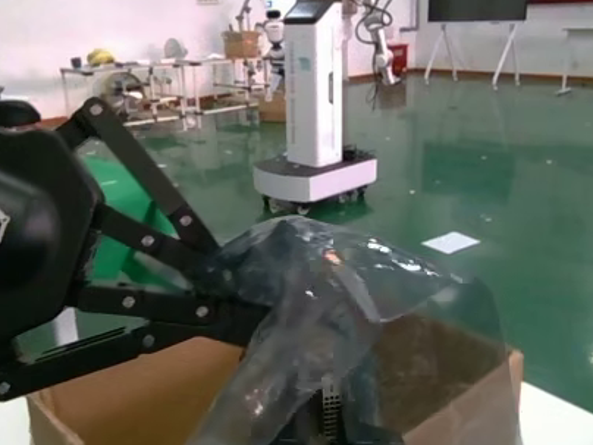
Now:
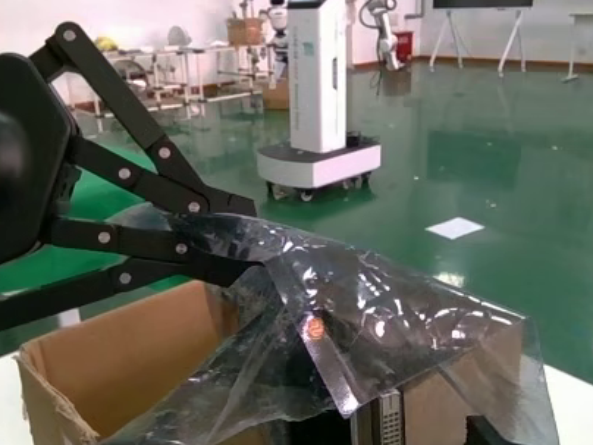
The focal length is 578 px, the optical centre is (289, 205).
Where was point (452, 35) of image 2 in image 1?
[447, 48]
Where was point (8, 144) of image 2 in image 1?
[38, 216]
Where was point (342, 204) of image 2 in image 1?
[339, 218]
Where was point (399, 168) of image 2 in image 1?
[395, 181]
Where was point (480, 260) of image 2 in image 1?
[477, 274]
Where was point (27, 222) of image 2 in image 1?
[55, 289]
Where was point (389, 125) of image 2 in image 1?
[385, 138]
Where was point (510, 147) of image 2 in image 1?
[504, 160]
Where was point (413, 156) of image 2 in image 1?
[408, 169]
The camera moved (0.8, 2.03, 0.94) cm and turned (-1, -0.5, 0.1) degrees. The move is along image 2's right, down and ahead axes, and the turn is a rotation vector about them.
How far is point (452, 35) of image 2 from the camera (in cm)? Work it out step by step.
In image 1: (447, 48)
Lens distortion: small
Without the rotation = (447, 48) rotated by (1, 0.5, -0.1) degrees = (453, 36)
Parallax in x = 453 − 452 = 1 px, too small to triangulate
Depth by eye ≈ 641.8 cm
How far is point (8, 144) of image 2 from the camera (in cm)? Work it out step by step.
In image 1: (38, 216)
Lens distortion: small
Without the rotation = (38, 216) rotated by (1, 0.5, -0.1) degrees = (44, 206)
Parallax in y = 206 − 144 = 62 px
Pixels from centre = 206 − 205 = 1 px
Depth = (focal length × move down − pixels from centre × move ahead) / parallax = (578 × 2.03 − 1 × 0.94) / 62 = (1173.34 − 0.94) / 62 = 1172.4 / 62 = 18.9 cm
